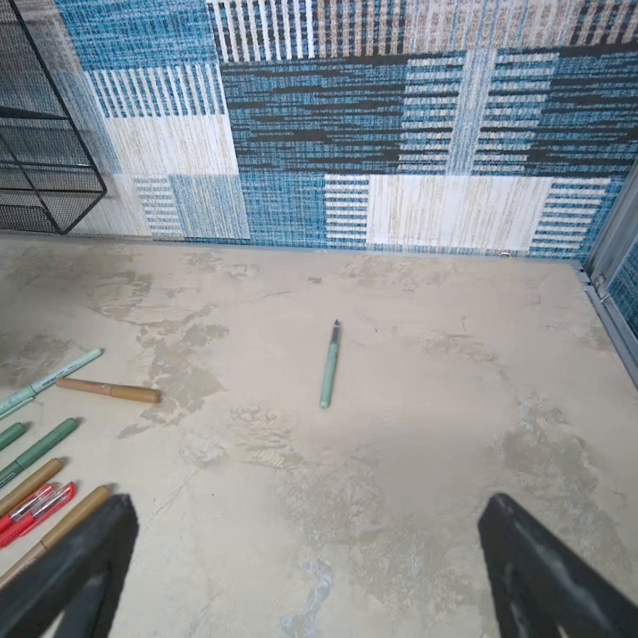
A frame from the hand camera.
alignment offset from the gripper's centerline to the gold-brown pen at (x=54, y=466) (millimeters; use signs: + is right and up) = [-249, -199]
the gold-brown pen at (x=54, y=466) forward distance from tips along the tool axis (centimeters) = 20
